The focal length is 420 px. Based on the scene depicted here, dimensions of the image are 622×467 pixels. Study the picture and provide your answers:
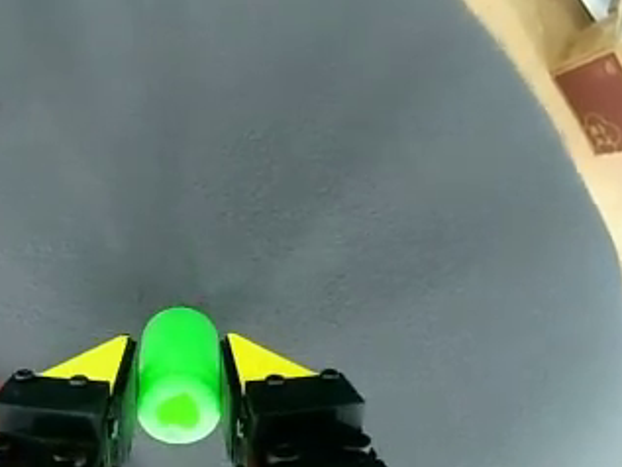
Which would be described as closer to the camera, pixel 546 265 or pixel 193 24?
pixel 193 24

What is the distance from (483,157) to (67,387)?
17.9 cm

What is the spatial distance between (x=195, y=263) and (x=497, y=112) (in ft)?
0.496

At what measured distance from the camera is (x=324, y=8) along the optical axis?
15.6 centimetres

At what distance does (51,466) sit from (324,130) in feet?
0.470

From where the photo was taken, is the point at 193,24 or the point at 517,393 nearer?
the point at 193,24

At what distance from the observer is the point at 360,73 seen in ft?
0.530

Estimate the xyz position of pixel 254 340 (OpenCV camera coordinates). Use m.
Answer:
(-0.021, 0.043, 0.163)

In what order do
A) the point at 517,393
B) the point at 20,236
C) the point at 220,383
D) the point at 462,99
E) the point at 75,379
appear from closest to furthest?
the point at 75,379
the point at 220,383
the point at 20,236
the point at 462,99
the point at 517,393

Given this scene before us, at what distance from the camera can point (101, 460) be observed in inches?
2.53

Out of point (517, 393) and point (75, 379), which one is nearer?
point (75, 379)

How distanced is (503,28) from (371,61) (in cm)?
112.6

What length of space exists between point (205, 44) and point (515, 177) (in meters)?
0.152

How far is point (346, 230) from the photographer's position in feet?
0.546

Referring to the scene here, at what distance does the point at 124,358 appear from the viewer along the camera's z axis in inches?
3.80

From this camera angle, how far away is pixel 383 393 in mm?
178

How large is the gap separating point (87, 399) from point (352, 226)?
11.9cm

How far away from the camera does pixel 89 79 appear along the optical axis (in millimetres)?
140

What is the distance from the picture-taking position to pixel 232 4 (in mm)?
149

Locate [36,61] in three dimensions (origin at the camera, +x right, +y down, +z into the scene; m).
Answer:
(-0.111, -0.072, 0.133)

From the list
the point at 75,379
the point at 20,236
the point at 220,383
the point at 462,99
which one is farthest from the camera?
the point at 462,99

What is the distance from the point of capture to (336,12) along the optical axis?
0.516 feet

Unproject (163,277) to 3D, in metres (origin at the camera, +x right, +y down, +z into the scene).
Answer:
(-0.056, 0.018, 0.154)
